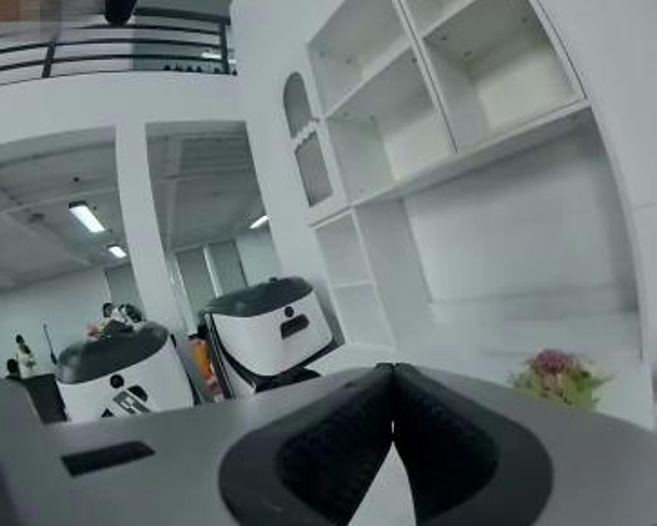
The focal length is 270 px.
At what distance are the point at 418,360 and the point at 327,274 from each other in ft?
1.603

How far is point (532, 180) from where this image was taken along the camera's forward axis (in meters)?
0.589

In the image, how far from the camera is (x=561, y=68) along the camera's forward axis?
0.418 m

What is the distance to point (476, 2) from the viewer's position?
37.4cm

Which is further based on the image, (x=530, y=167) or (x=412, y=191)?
(x=412, y=191)

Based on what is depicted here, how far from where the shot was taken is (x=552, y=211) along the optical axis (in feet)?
1.854

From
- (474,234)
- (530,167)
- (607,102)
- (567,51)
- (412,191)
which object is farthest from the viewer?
(412,191)

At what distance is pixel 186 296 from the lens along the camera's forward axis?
6381 millimetres

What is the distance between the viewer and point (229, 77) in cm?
208.6

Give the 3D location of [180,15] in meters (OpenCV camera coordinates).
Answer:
(-1.624, -2.349, 2.025)

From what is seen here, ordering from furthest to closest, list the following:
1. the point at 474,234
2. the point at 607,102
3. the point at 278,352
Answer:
the point at 278,352 > the point at 474,234 > the point at 607,102

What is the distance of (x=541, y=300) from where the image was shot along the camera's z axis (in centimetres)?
65.2

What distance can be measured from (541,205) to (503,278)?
0.259m

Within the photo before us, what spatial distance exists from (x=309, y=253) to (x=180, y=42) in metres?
2.418

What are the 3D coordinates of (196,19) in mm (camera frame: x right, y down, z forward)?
(-1485, -2378, 2122)

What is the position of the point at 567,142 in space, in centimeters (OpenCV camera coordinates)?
(59.2, -29.9, 48.1)

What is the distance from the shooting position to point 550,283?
24.32 inches

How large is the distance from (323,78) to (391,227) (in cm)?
59.8

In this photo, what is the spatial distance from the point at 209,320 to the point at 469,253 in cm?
128.6

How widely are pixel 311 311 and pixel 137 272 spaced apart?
1177mm

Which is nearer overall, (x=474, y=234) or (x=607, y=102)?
(x=607, y=102)

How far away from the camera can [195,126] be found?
2.005 metres

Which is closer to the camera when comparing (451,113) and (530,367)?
(530,367)
